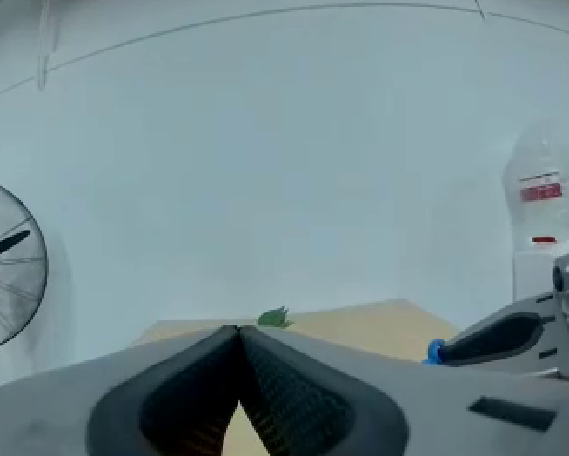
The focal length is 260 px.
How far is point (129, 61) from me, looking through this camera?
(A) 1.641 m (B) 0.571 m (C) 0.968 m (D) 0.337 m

(C) 0.968 m

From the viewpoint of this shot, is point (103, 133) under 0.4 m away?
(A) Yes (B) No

(B) No

